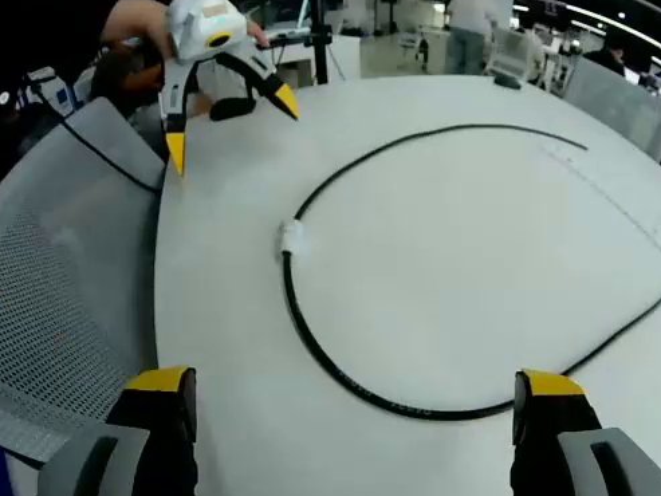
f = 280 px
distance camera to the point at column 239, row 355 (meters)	0.179
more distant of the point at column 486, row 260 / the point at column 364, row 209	point at column 364, row 209
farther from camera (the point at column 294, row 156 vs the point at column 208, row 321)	point at column 294, row 156
